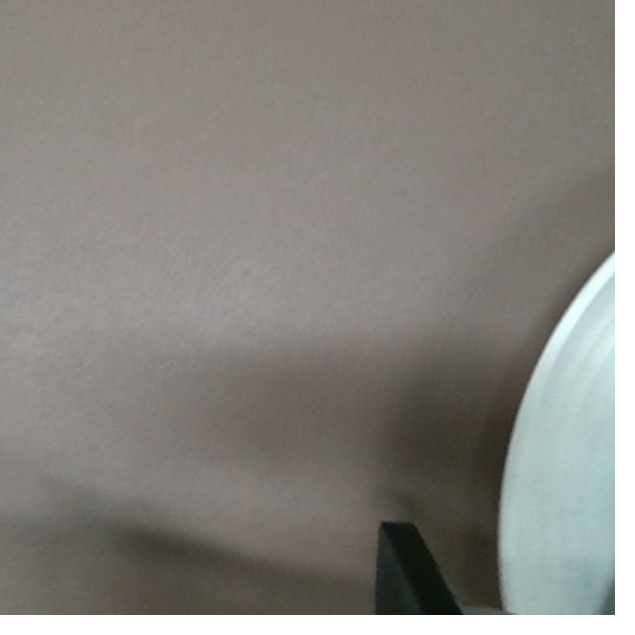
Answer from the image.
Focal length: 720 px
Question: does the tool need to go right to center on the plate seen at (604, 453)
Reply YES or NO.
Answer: YES.

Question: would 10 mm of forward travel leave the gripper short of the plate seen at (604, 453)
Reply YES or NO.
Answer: YES.

